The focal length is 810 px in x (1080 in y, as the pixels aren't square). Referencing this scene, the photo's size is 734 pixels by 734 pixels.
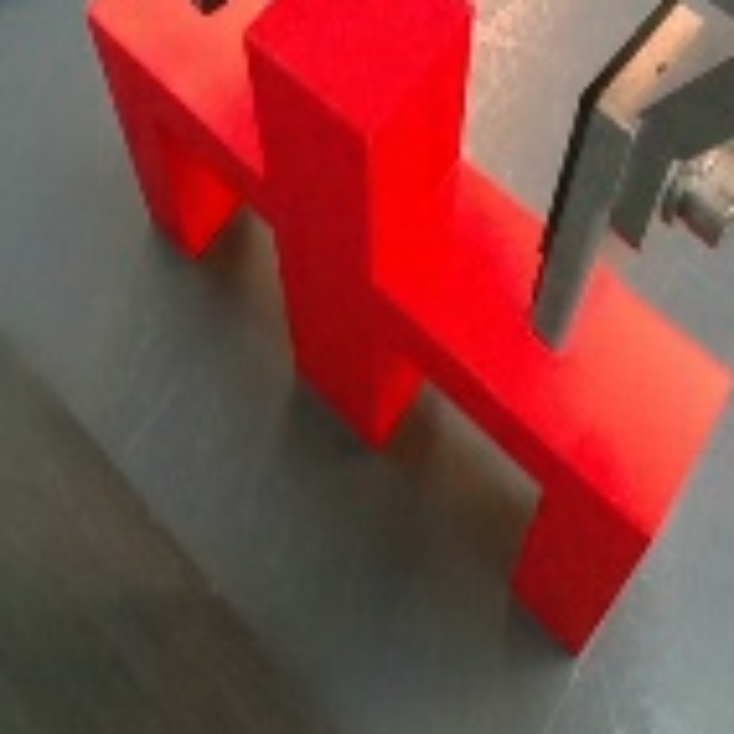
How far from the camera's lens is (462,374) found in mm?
157

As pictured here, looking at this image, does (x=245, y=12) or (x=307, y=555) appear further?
(x=307, y=555)

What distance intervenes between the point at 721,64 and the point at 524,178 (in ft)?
0.542

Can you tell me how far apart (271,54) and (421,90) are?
1.06 inches

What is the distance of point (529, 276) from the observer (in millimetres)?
161

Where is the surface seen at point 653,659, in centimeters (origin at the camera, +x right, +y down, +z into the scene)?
(6.8, 5.2, 20.1)

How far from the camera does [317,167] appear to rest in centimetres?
15.1

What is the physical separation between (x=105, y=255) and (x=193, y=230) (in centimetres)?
3.1

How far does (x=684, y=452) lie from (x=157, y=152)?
0.139 metres

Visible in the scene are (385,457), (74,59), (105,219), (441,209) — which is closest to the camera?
(441,209)

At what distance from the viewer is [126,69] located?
0.629 feet

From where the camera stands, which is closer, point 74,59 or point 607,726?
point 607,726

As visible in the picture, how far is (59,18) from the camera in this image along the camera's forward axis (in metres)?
0.280

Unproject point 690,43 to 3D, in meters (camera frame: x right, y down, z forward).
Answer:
(0.039, -0.030, 0.098)

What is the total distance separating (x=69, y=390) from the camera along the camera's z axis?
0.229 metres

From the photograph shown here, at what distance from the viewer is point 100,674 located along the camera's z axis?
163mm

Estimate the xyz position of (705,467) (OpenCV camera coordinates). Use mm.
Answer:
(89, 19, 218)

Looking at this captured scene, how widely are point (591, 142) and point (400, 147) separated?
0.047m

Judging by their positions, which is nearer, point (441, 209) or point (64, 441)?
point (441, 209)

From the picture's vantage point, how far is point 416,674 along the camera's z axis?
201 mm

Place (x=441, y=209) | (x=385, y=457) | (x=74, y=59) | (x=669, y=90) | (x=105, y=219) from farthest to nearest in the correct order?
1. (x=74, y=59)
2. (x=105, y=219)
3. (x=385, y=457)
4. (x=441, y=209)
5. (x=669, y=90)

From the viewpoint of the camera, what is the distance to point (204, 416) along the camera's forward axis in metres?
0.225

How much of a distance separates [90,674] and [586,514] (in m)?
0.099
